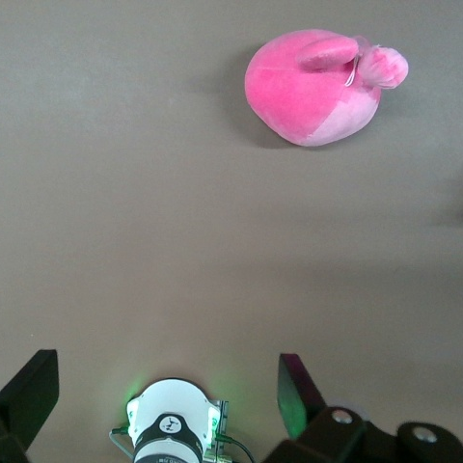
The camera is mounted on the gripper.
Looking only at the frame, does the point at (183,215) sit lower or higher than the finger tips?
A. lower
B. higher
B. higher
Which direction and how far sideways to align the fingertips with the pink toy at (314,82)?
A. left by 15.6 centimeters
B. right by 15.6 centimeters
B. right by 15.6 centimeters
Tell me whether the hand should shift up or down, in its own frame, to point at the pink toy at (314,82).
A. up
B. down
A. up
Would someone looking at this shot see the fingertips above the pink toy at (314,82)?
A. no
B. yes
A. no
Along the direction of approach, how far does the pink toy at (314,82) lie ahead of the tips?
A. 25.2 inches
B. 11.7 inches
B. 11.7 inches
